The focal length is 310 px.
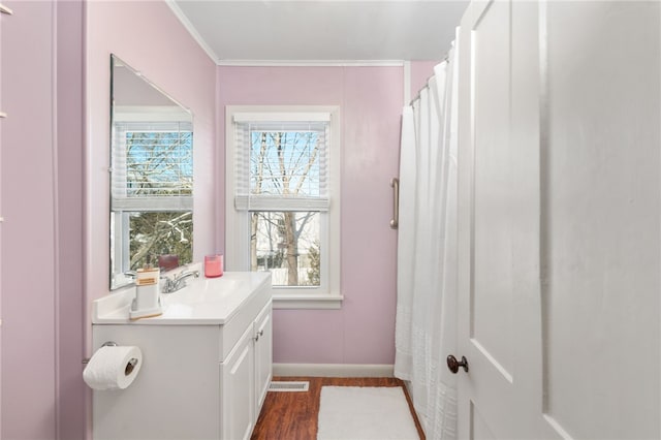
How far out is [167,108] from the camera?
66.1 inches

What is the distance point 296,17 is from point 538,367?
2018mm

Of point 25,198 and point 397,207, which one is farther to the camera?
point 397,207

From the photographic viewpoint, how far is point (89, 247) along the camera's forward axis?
1159mm

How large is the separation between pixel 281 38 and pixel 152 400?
211cm

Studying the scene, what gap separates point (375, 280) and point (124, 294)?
161 centimetres

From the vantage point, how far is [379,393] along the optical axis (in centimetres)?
214

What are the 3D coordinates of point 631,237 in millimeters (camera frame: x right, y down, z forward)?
(400, 23, 410)

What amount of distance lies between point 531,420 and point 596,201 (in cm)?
45

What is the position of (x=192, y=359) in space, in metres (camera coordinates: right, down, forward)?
(-0.53, 0.54, 1.18)

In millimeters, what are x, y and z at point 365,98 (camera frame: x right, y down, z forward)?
(262, -918, 2336)

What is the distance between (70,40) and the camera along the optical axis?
44.9 inches

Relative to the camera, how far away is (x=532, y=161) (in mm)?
614

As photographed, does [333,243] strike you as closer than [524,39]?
No

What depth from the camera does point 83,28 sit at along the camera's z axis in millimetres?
1142

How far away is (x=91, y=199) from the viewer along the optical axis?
1.17 m

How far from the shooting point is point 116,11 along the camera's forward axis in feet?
4.27

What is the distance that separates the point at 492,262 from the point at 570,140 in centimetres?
35

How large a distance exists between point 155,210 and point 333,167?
1.24 metres

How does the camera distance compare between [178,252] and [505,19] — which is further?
[178,252]

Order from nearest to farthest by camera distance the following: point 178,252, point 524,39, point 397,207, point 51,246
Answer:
point 524,39 < point 51,246 < point 178,252 < point 397,207

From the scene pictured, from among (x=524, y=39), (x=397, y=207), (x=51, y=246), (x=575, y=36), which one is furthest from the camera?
(x=397, y=207)

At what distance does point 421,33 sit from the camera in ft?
6.52
